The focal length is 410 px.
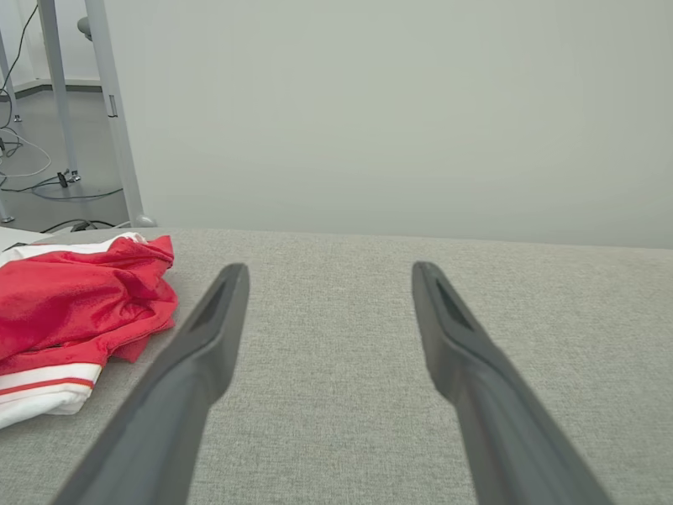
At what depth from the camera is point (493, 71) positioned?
0.58m

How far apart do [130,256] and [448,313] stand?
0.26 m

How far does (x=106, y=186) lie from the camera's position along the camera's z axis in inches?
57.19

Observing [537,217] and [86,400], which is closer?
[86,400]

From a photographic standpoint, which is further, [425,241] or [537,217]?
[537,217]

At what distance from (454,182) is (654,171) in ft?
1.02

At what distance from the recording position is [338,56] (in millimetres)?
578

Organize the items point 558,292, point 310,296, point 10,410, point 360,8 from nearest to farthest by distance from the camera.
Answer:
point 10,410
point 310,296
point 558,292
point 360,8

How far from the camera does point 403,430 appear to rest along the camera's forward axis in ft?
0.82

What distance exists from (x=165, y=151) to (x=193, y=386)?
26.60 inches

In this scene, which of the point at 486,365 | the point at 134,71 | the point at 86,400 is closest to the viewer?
the point at 486,365

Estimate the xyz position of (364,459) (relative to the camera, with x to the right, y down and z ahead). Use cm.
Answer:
(1.6, 11.8, 23.4)

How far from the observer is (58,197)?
1.36m

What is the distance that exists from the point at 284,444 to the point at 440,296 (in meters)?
0.19

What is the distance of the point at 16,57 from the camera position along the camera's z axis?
2.43m

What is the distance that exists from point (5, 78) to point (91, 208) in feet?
4.40

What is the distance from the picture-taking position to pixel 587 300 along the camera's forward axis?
37.8 centimetres

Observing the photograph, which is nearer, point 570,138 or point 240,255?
point 240,255

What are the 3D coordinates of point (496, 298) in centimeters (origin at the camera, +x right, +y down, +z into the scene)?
(14.1, 4.1, 37.0)

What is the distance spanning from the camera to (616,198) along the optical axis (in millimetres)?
685

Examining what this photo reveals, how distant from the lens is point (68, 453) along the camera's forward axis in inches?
8.74

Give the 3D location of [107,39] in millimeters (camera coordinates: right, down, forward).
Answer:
(-338, -314, 574)

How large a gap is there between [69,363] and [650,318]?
1.479 feet
